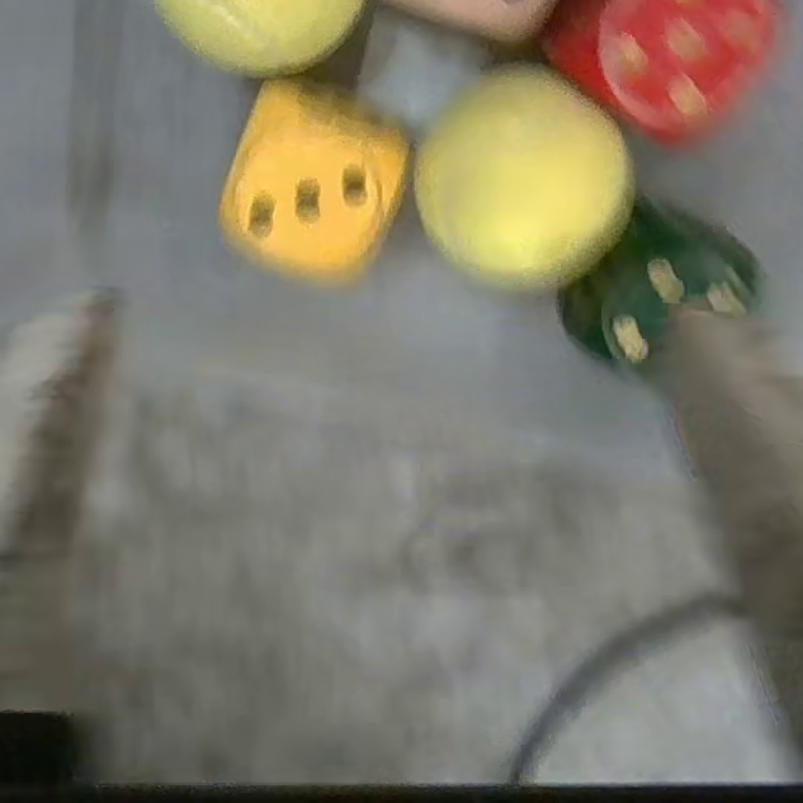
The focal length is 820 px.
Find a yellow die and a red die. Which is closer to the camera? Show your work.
Yellow die: pixel (320, 164), depth ~ 24.4 cm
Red die: pixel (664, 24), depth ~ 22.2 cm
Compare the depths: 22.2 < 24.4
Closer to the camera: red die
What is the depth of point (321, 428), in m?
0.35
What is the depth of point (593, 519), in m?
0.36
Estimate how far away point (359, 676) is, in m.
0.41
